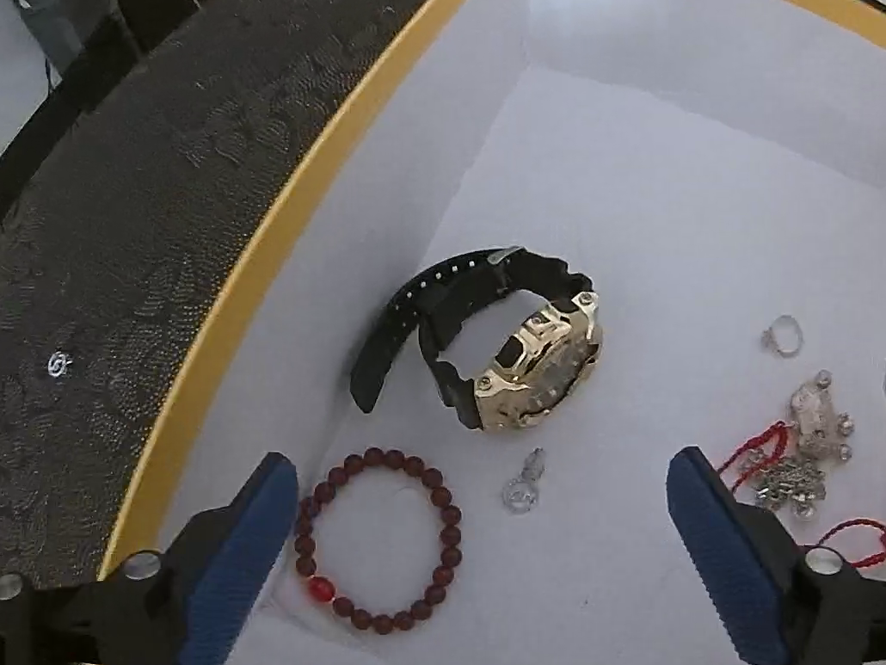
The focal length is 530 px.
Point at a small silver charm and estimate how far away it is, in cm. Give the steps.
Pixel: (526, 487)
Endpoints: (508, 510), (544, 462)
Apparent span = √((544 - 508)² + (510 - 462)²) = 60 px
Real span ≈ 2.2 cm
Distance from the camera = focal length · real span / apparent span = 530 · 2.2 / 60 = 19.4 cm
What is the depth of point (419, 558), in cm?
17.4
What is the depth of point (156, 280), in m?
0.226
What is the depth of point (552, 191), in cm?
23.7
